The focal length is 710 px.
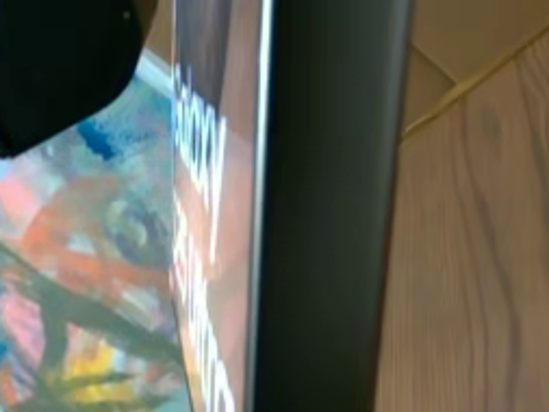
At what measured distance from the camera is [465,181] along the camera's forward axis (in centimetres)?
66.9

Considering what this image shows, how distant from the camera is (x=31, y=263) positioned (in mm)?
1060

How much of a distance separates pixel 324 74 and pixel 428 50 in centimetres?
76.0

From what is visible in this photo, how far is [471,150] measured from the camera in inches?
27.33

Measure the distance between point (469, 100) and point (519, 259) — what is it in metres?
0.26

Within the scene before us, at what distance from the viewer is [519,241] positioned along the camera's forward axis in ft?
1.83

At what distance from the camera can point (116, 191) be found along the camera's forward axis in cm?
95.0

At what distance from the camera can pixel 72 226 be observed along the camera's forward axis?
3.286 feet

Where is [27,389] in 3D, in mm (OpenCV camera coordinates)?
(-462, 341, 1260)

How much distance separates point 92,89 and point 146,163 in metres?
0.70

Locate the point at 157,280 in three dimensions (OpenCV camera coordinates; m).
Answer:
(-0.178, 0.113, 1.044)

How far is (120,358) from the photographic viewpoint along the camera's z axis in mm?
1169

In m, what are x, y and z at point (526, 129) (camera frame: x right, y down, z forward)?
(0.218, -0.067, 0.643)

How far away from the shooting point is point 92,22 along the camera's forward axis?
0.692ft

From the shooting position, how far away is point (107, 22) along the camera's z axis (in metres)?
0.21

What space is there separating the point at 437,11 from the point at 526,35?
0.299 ft

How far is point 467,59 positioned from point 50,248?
0.64m
